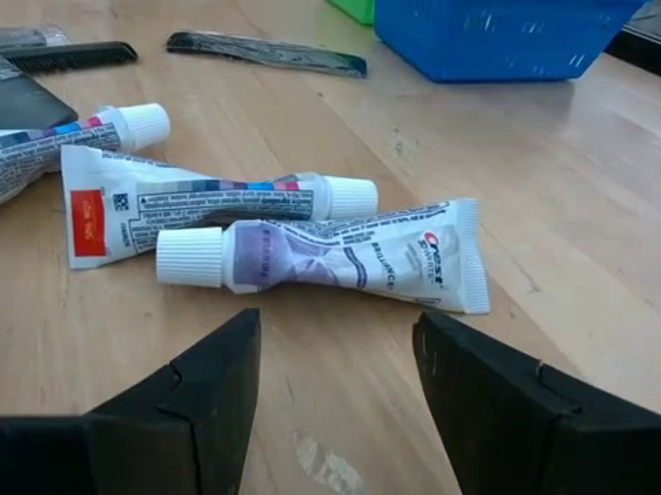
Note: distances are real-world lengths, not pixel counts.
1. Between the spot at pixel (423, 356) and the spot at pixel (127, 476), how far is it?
7.4 centimetres
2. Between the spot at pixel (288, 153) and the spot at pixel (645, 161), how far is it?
20.4 centimetres
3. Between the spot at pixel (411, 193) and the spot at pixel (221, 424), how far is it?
14.5 centimetres
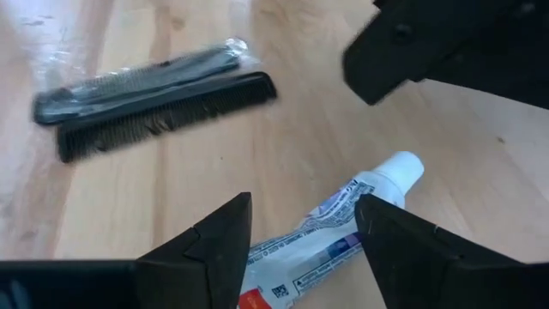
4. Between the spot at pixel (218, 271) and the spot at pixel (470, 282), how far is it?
5.2 centimetres
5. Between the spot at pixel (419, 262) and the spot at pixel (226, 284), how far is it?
4.9 centimetres
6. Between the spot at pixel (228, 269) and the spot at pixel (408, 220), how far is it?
5.2 centimetres
